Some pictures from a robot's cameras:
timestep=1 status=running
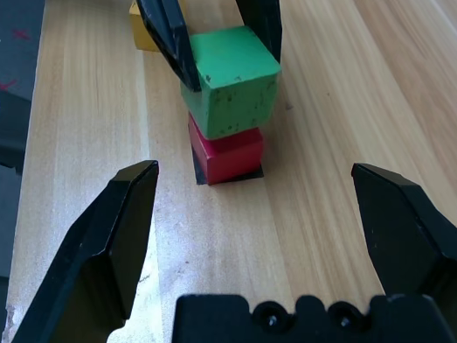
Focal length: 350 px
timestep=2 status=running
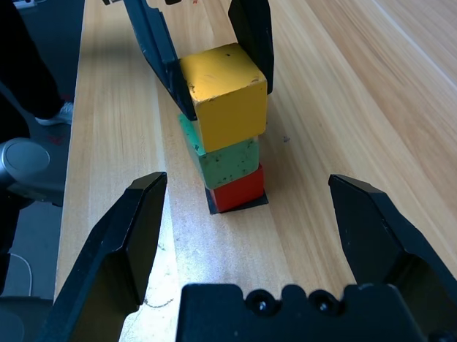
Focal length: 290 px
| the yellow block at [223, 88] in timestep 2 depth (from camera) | 15.3 cm |
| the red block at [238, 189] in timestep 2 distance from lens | 22.0 cm |
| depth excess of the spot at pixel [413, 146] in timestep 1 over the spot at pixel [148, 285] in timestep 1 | 4.8 cm |
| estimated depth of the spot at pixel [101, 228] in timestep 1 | 8.6 cm |
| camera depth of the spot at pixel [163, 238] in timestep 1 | 23.2 cm |
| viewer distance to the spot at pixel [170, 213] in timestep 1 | 24.0 cm |
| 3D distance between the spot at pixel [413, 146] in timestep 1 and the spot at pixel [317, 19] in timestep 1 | 16.0 cm |
